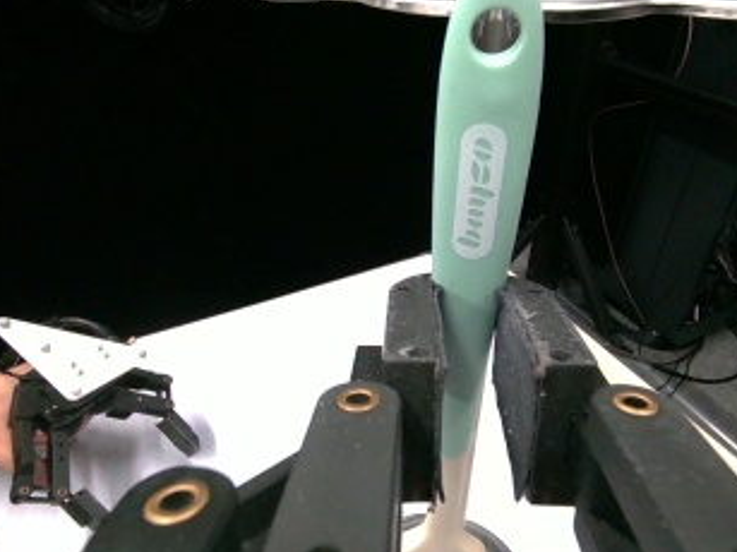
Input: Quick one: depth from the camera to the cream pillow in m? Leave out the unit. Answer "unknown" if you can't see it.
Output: unknown
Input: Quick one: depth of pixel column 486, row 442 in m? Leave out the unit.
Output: 0.473
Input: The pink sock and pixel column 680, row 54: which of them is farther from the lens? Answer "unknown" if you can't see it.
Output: unknown
